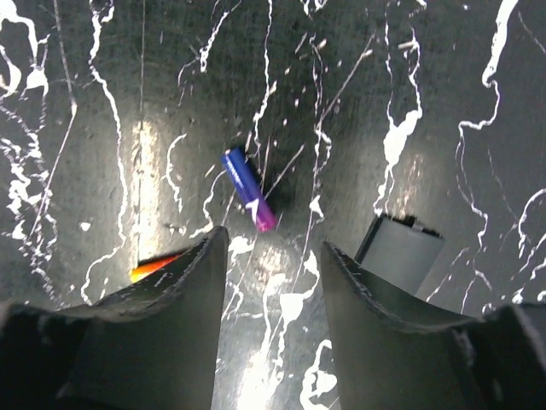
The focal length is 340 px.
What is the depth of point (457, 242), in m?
0.183
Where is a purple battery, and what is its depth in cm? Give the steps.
Pixel: (264, 219)
Edge pixels: (228, 150), (268, 229)
Span in the image = √((268 - 228)² + (229 - 150)²) = 89 px
Physical span ≈ 4.4 cm
Distance = focal length · physical span / span in the image = 340 · 4.4 / 89 = 16.8 cm
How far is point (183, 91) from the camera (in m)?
0.157
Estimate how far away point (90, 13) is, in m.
0.146
